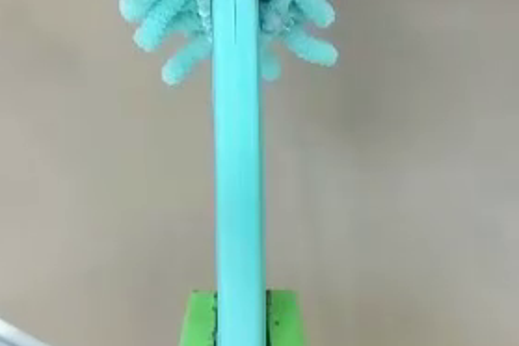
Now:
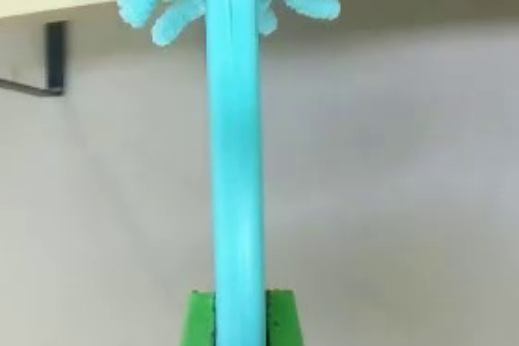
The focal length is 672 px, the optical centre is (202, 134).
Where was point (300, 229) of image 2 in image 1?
[389, 12]
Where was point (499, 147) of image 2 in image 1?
out of view
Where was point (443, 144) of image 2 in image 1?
out of view
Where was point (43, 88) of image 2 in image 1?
out of view
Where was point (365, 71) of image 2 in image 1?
out of view
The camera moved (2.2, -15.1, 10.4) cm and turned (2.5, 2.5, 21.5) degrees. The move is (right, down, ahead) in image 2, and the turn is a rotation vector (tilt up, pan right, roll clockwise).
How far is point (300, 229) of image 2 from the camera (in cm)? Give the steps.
Same point in image 1: (389, 12)
Lens distortion: too large to triangulate
Estimated depth ≈ 34.8 cm
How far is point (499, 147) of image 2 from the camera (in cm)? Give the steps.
Same point in image 1: out of view, so can't triangulate
Estimated depth ≈ 32.0 cm
